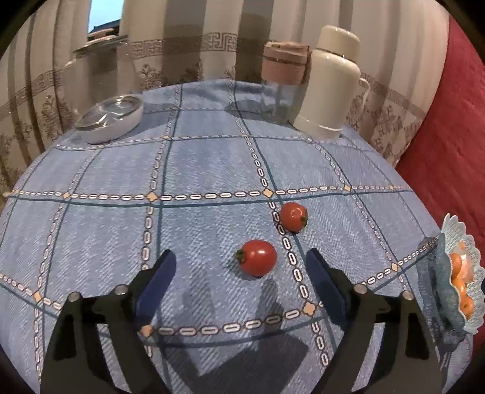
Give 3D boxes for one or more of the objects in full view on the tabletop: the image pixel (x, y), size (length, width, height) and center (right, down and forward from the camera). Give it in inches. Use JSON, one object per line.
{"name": "red cherry tomato", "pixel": [256, 258], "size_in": [1.1, 1.0, 0.9], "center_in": [0.4, 2.0, 5.4]}
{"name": "red cherry tomato", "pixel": [293, 216], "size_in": [1.0, 0.8, 0.8], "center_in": [1.9, 0.8, 6.9]}

